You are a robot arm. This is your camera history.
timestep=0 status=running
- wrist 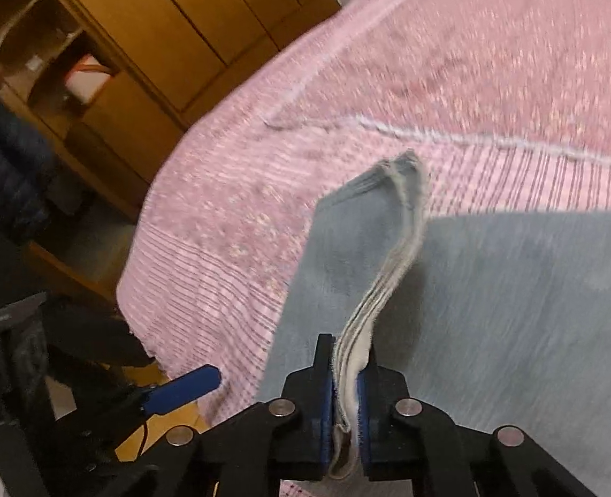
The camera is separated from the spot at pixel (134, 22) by 47in.
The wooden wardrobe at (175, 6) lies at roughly 52in from the camera.
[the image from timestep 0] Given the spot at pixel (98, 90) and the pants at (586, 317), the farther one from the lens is the spot at pixel (98, 90).
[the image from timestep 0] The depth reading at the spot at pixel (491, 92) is 9in.
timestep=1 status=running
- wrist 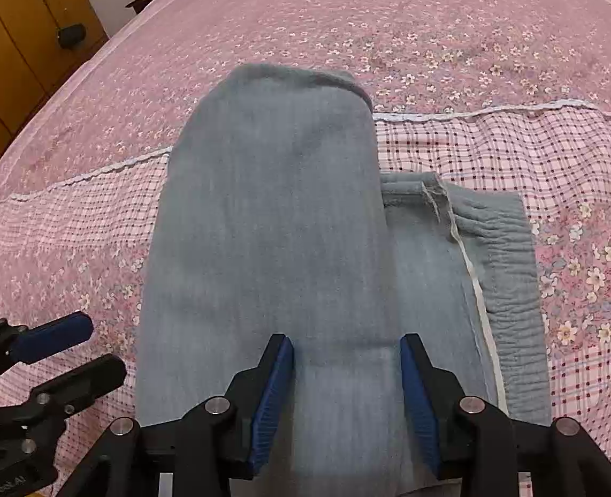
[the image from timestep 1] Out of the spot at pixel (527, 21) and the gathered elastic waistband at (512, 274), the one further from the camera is the spot at pixel (527, 21).
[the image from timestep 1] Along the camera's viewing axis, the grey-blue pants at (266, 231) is 5in out.
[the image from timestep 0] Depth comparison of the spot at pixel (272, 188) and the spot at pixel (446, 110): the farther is the spot at pixel (272, 188).
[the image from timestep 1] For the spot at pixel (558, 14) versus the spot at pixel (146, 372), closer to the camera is the spot at pixel (146, 372).
